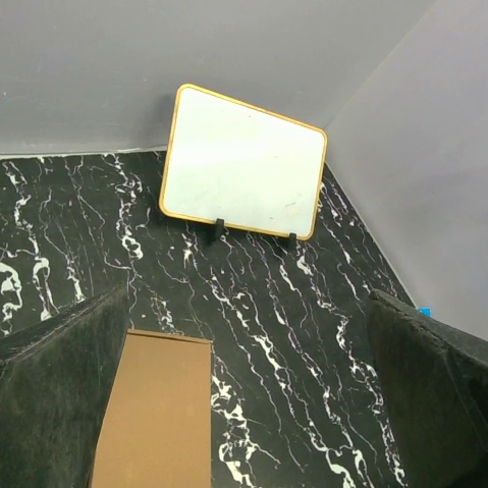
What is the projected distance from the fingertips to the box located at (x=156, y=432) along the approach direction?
The fingertips would come level with the box located at (x=156, y=432) after a forward move of 48 mm.
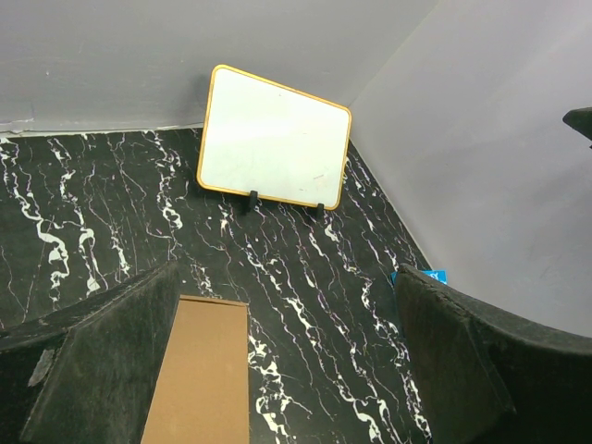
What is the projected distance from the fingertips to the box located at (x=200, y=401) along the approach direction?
The fingertips would come level with the box located at (x=200, y=401) after a forward move of 36 mm.
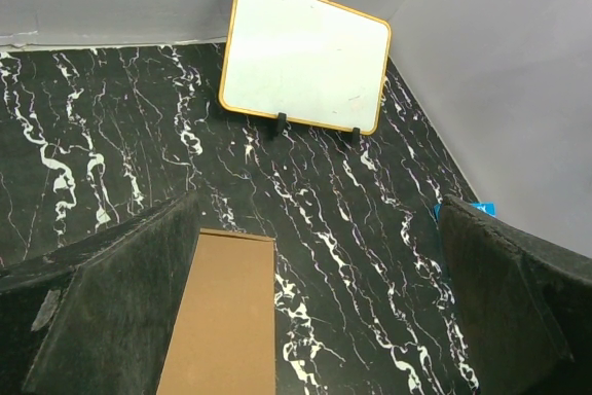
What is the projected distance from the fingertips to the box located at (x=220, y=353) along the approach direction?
The fingertips would come level with the box located at (x=220, y=353) after a forward move of 31 mm.
